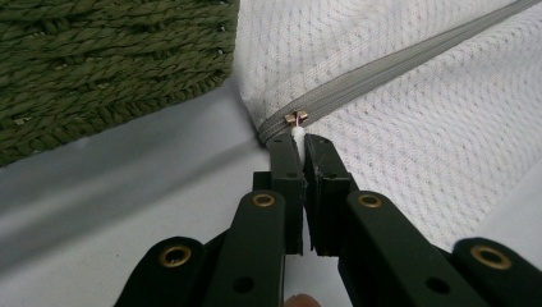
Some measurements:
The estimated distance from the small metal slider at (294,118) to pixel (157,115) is 59 mm.
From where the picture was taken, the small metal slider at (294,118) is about 105 mm away.
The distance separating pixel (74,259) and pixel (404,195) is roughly 119 mm.
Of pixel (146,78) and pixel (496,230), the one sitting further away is pixel (496,230).
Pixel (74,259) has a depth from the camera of 87 mm.
